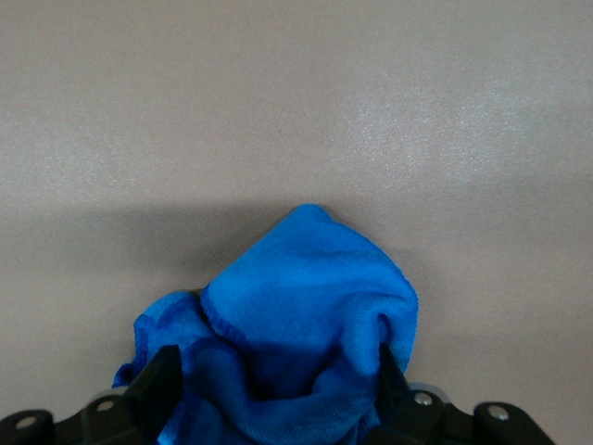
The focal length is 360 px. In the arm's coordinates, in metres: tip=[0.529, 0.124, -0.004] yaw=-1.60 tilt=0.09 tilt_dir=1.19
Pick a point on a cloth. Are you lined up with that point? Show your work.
Cloth: pixel (279, 338)
Spot straight below the gripper: (275, 354)
Offset right in the image ≈ 0.005 m
Offset up in the image ≈ 0.018 m
Image right, in the arm's axes = (cos(yaw), sin(yaw)) = (cos(-1.60), sin(-1.60)) = (-0.029, -1.000)
Image up, in the arm's axes = (-sin(yaw), cos(yaw)) = (1.000, -0.029)
Move = offset right × image right + offset up × image up = 0.005 × (-0.029, -1.000) + 0.018 × (1.000, -0.029) = (0.018, -0.006) m
Target = tip + move = (0.529, 0.124) + (0.018, -0.006) = (0.547, 0.118) m
Length of the move = √(0.018² + (-0.006)²) = 0.019 m
Lined up (within 0.02 m)? 0.019 < 0.02, so yes
